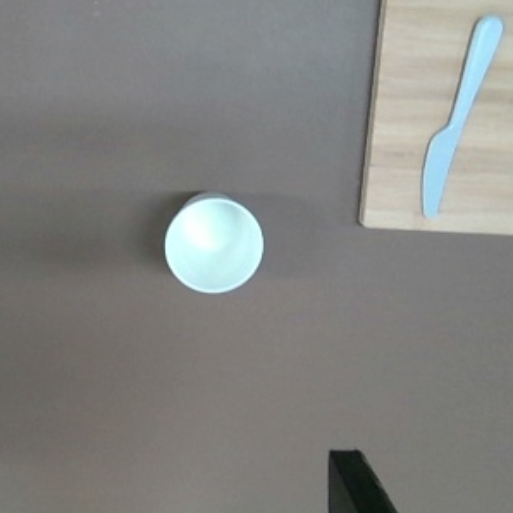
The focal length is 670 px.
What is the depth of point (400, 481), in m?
0.65
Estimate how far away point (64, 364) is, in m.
0.63
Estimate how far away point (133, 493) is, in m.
0.66
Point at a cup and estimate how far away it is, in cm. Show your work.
Pixel: (216, 238)
Edge pixels: (178, 214), (250, 276)
Span in the image = sqrt((250 - 178)^2 + (276 - 214)^2) = 95 px
True span: about 7.7 cm
Depth = focal length * true span / span in the image = 670 * 7.7 / 95 = 54.3 cm
